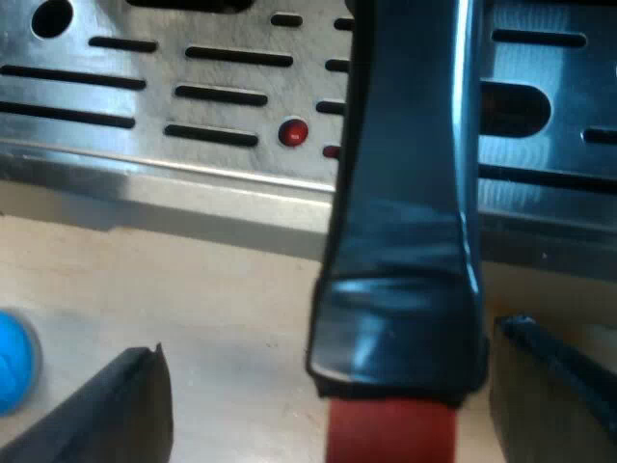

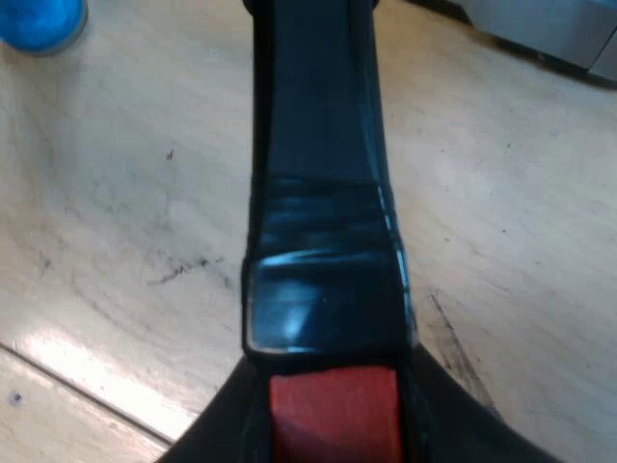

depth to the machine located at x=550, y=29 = 26.2 centimeters
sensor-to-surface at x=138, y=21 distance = 32.0 centimeters
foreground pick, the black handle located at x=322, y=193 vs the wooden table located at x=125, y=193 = the black handle
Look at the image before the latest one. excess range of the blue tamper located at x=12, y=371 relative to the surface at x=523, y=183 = 7.0 centimeters
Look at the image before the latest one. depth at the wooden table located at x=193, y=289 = 26.2 centimeters
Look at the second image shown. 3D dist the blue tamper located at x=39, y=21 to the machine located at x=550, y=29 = 24.9 centimeters
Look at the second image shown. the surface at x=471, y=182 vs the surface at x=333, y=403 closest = the surface at x=333, y=403
